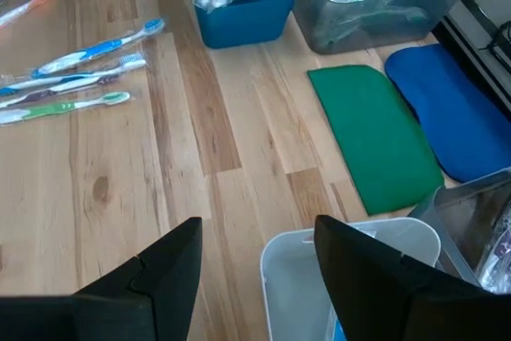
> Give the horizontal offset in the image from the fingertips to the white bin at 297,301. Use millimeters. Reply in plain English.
Taken left-right from the claw, the white bin at 297,301 is located 48 millimeters to the right.
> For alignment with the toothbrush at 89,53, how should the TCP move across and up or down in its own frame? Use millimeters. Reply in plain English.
The sideways and vertical offset from the gripper's axis to the toothbrush at 89,53 is 200 millimeters to the left and 60 millimeters up.
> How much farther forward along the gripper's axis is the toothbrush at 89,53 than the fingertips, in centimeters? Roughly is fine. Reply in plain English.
The forward distance from the fingertips along the tool axis to the toothbrush at 89,53 is 34 centimeters.
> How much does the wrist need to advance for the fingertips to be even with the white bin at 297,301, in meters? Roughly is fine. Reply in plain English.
In the pointing direction, the distance still to close between the jaws and the white bin at 297,301 is 0.13 meters.
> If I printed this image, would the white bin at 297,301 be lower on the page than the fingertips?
Yes.
